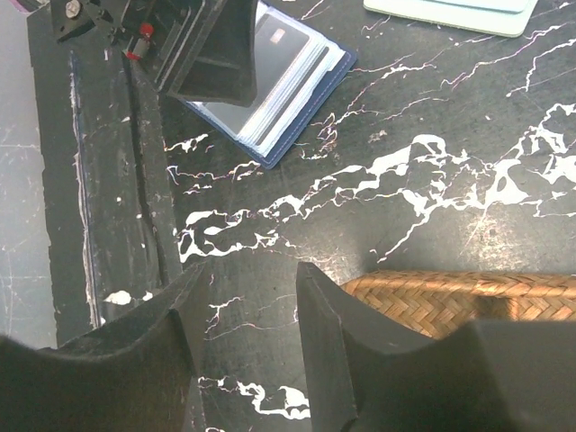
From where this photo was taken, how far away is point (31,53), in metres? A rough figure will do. 0.41 m
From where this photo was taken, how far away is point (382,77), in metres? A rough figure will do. 0.28 m
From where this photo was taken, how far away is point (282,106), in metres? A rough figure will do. 0.28 m
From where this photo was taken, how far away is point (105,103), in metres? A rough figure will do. 0.37 m
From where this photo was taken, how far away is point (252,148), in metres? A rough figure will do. 0.29 m
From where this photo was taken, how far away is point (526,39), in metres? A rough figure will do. 0.25 m
